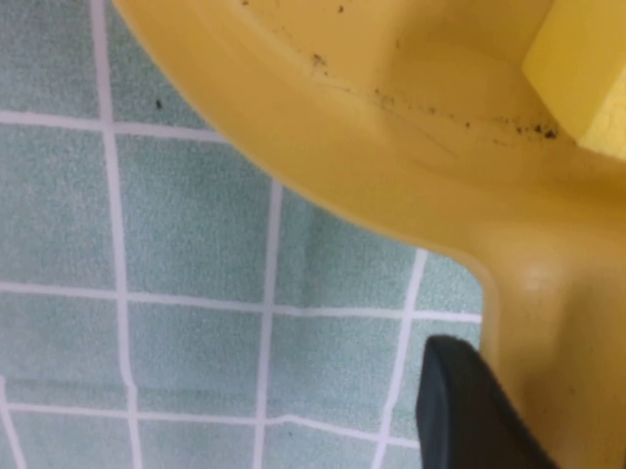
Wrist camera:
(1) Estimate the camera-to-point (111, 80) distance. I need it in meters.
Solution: Approximately 0.134 metres
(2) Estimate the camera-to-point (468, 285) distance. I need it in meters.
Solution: Approximately 0.161 metres
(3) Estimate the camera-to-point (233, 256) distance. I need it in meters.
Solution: Approximately 0.158 metres
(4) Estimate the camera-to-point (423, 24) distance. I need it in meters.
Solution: Approximately 0.122 metres
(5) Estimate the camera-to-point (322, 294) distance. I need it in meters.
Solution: Approximately 0.163 metres
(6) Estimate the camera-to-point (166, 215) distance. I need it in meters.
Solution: Approximately 0.152 metres
